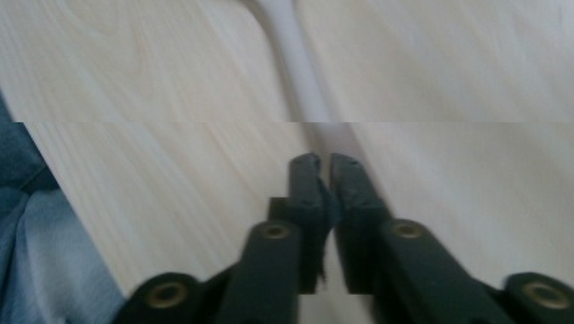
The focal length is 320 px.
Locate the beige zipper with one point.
The camera can't see the beige zipper from here.

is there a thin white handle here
Yes

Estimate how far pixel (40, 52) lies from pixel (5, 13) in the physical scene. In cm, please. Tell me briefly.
A straight line from pixel (5, 13) to pixel (40, 52) would be 3.0 cm long.

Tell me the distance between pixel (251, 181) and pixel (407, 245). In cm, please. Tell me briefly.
A straight line from pixel (251, 181) to pixel (407, 245) would be 10.2 cm long.

